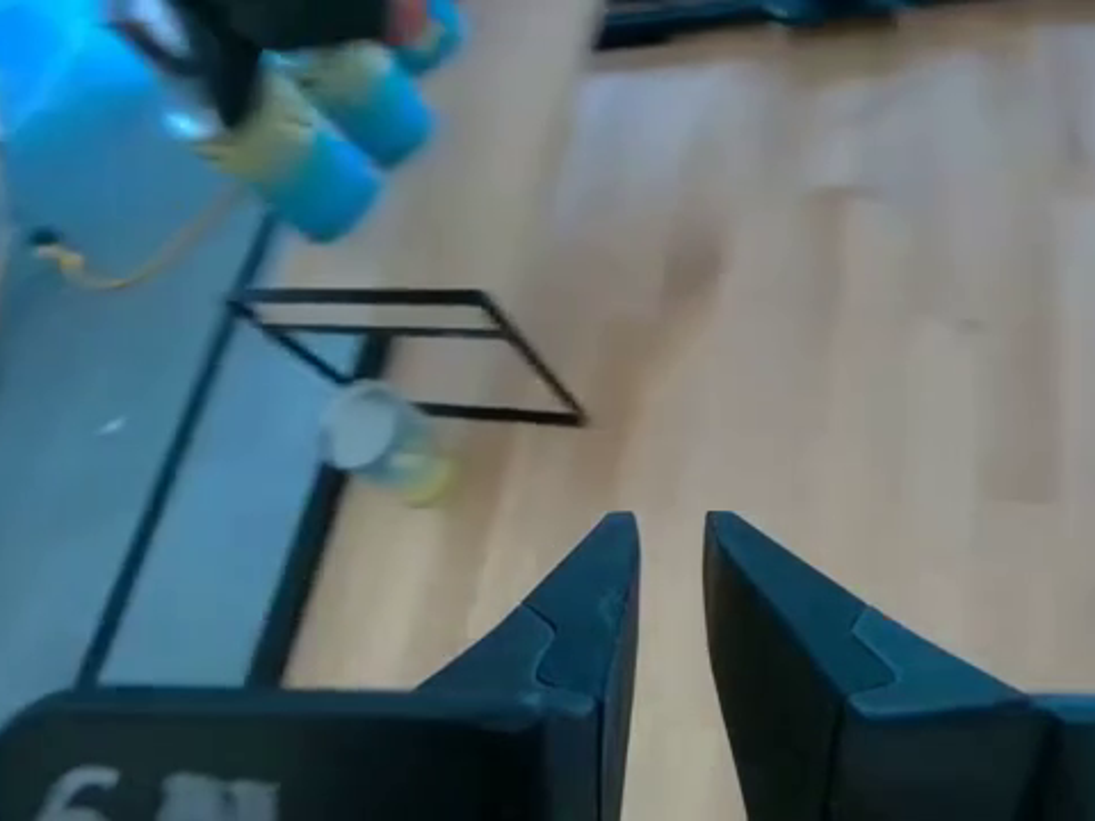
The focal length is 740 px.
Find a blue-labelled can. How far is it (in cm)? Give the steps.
Position in the image: (386, 448)
Edges: (329, 409), (453, 472)
Span in pixels = √((453 - 329)² + (472 - 409)²) = 139 px
Real span ≈ 10.2 cm
Distance from the camera = focal length · real span / span in pixels = 740 · 10.2 / 139 = 54.3 cm
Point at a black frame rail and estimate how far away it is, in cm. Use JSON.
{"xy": [391, 297], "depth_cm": 44.3}
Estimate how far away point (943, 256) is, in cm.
53.5
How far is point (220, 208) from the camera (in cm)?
221.7
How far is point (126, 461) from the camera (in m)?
1.89
